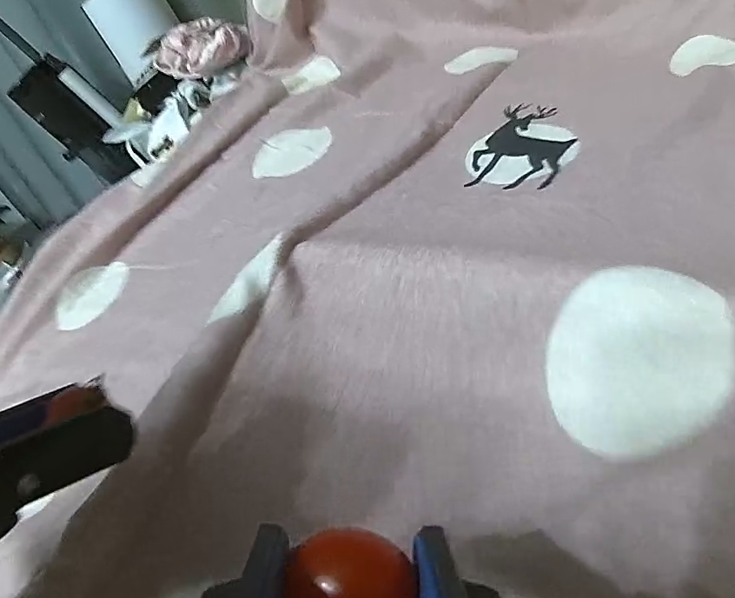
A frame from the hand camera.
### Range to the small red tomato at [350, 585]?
around 94 millimeters

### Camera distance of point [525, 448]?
around 172 millimeters

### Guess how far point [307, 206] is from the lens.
around 344 millimeters

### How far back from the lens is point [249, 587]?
around 85 millimeters

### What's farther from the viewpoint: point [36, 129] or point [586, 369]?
point [36, 129]

